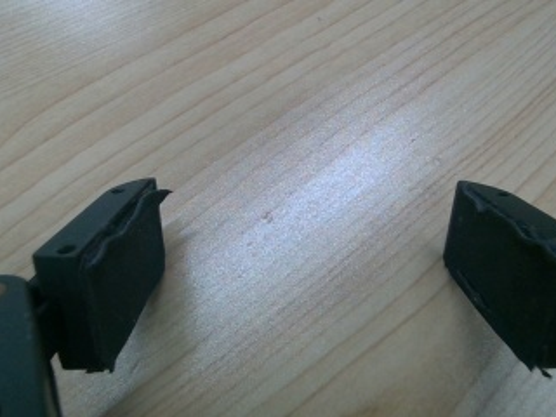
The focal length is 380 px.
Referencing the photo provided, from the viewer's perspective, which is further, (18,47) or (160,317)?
(18,47)

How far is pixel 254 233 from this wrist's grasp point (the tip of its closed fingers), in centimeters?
1.9

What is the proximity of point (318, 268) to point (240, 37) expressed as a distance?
0.299ft

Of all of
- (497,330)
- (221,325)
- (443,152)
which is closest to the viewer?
(497,330)

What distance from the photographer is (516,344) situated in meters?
0.071

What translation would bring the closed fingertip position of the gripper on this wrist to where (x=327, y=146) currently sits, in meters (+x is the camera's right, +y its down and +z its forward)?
(0.005, -0.022, 0.008)

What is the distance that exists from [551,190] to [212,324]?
109 millimetres

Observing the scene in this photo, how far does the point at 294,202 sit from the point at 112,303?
0.059 m

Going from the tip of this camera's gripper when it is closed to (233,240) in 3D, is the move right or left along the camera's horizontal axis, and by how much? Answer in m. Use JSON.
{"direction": "left", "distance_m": 0.023}

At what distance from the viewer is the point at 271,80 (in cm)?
13.1

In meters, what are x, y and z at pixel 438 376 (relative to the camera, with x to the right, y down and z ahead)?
(0.040, 0.041, 0.092)

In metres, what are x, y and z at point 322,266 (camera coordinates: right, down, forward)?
(0.012, 0.016, 0.104)

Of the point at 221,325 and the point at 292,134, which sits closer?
the point at 221,325

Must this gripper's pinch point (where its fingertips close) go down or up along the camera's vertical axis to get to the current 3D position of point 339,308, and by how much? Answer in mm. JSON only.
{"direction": "down", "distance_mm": 24}

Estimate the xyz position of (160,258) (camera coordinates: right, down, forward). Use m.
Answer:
(-0.031, 0.013, 0.100)

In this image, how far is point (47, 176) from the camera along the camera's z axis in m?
0.114

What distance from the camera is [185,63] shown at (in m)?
0.134

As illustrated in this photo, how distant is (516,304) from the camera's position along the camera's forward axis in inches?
2.76

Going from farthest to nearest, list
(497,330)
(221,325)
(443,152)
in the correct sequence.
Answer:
(443,152) > (221,325) > (497,330)

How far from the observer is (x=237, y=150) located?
4.68 inches

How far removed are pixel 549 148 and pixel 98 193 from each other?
14.3 cm

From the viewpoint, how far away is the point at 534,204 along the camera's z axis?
113 millimetres

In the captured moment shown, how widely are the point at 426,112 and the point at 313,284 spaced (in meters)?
0.071

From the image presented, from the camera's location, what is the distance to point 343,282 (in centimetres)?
10.2

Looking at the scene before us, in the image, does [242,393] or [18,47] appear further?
[18,47]

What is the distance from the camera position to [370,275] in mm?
103

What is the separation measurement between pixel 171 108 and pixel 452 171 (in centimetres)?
9.3
